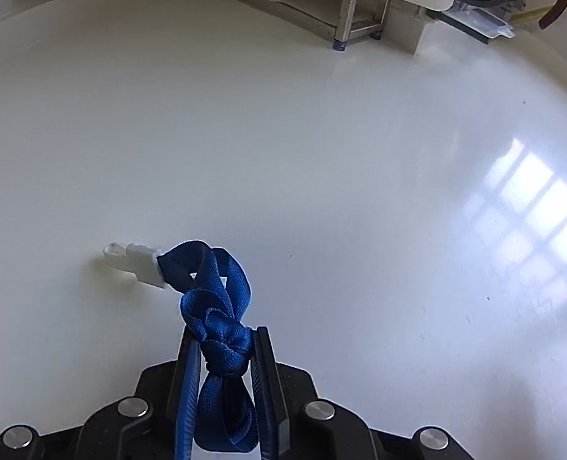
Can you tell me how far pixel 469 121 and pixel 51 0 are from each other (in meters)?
0.425

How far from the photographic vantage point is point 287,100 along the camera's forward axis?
0.873 ft

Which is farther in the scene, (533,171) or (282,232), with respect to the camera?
(533,171)

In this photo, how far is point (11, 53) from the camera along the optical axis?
27.3 centimetres

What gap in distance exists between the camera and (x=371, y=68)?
320 millimetres

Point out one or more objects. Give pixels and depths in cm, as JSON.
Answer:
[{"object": "small white plastic clip", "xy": [131, 260], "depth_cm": 15.0}, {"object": "knotted blue strap", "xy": [217, 324], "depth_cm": 11.0}, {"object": "white counter", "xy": [43, 141], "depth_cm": 21.0}]

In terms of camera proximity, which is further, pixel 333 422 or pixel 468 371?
pixel 468 371

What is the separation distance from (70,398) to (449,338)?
18.1 cm

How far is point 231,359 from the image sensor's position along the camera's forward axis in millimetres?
105

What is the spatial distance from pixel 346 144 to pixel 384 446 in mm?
202

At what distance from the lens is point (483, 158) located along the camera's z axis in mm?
270

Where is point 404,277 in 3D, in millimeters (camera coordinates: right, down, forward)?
(65, 24, 191)

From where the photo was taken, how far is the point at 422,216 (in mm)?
219

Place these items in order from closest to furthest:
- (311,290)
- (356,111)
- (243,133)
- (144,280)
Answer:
(144,280), (311,290), (243,133), (356,111)

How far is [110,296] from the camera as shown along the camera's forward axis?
6.21 inches

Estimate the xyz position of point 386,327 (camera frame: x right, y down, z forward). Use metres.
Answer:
(0.051, 0.046, 0.172)

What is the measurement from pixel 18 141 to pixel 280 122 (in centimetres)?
18.6

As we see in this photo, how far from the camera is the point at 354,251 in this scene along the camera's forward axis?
19.5cm
